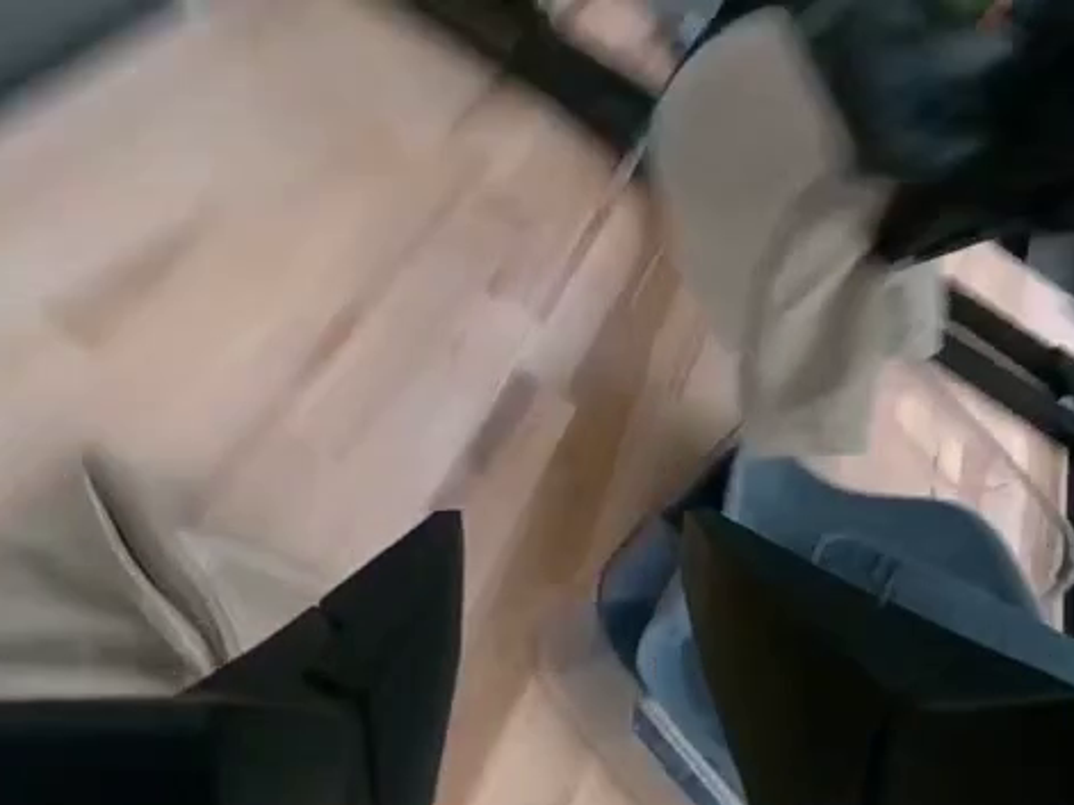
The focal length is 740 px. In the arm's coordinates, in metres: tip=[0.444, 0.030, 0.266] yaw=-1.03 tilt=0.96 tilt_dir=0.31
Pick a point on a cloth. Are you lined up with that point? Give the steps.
Cloth: at (771, 213)
Going straight down, the gripper lands at: (351, 760)
Error right in the image ≈ 0.118 m
Error up in the image ≈ 0.181 m
Image right, in the arm's axes = (cos(yaw), sin(yaw)) = (cos(-1.03), sin(-1.03)) = (0.515, -0.857)
Image up, in the arm's axes = (-sin(yaw), cos(yaw)) = (0.857, 0.515)
Move = error right × image right + error up × image up = 0.118 × (0.515, -0.857) + 0.181 × (0.857, 0.515) = (0.216, -0.008) m
Target = tip + move = (0.444, 0.030) + (0.216, -0.008) = (0.660, 0.022) m
Distance to move = √(0.216² + (-0.008)²) = 0.216 m
Lined up (within 0.02 m)? 0.216 ≥ 0.02, so no
